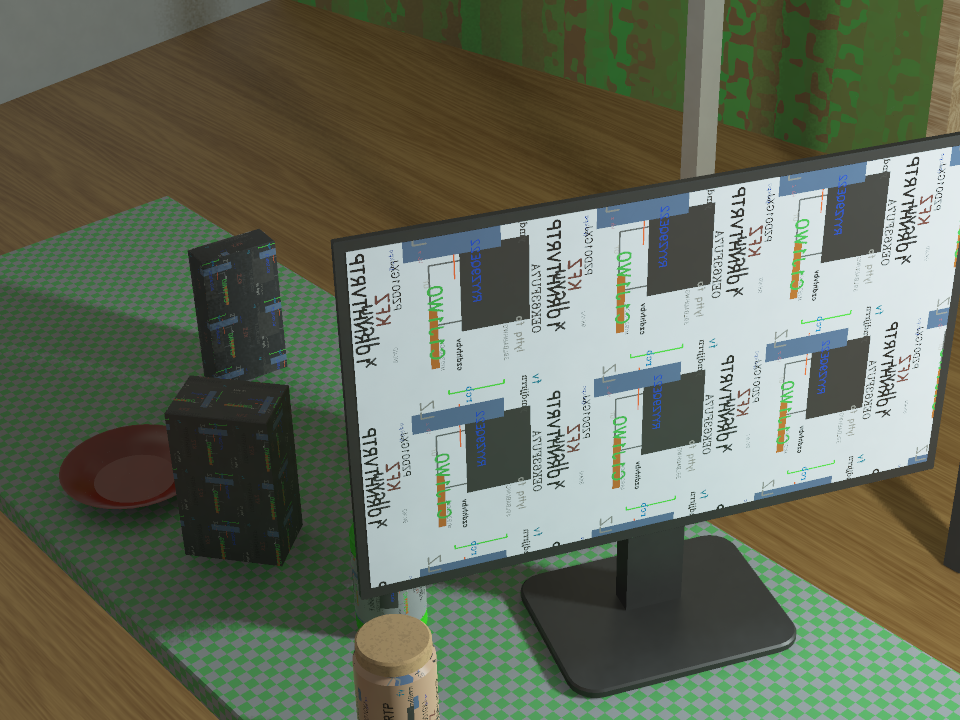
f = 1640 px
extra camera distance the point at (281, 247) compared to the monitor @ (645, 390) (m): 2.6
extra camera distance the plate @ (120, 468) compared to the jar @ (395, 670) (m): 0.5
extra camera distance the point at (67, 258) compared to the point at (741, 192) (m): 0.8
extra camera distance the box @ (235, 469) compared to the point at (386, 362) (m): 0.3
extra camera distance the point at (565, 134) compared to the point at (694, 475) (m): 3.1
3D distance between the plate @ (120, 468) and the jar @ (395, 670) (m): 0.6
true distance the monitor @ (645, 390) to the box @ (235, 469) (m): 0.4
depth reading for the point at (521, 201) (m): 4.2
